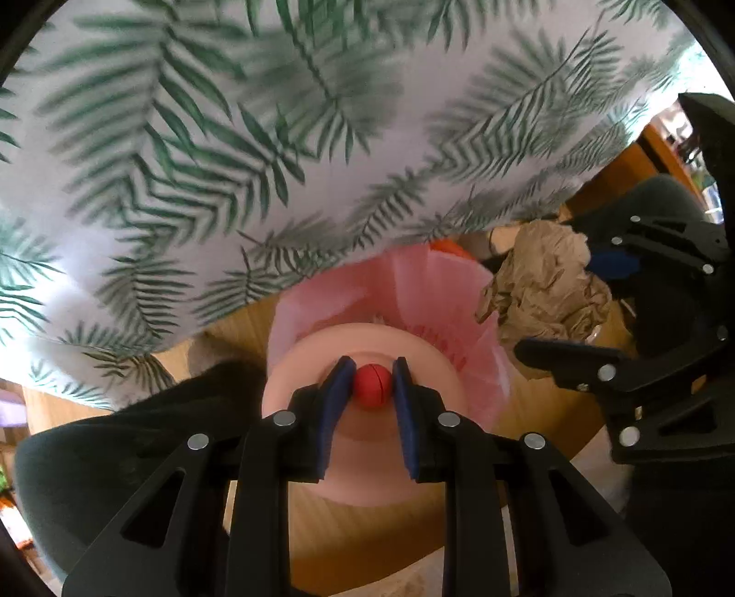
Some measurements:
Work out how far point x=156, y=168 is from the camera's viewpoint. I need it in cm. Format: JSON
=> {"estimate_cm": 9}
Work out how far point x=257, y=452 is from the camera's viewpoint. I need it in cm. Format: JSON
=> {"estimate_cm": 6}
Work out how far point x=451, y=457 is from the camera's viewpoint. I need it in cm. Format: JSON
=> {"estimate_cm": 6}
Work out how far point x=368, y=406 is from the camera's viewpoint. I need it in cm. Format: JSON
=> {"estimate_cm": 11}
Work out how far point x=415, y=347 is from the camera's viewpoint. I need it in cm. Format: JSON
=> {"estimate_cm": 14}
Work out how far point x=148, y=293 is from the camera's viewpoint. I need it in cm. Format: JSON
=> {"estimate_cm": 16}
